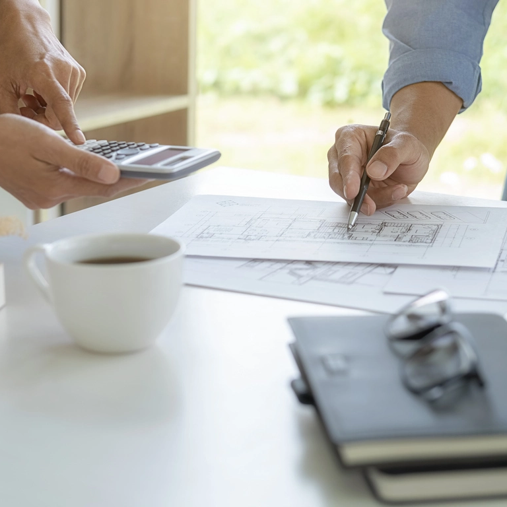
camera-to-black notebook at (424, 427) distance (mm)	793
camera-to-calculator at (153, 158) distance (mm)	1186
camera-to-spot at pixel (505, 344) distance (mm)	890
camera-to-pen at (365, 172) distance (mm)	1295
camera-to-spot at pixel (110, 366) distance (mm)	932
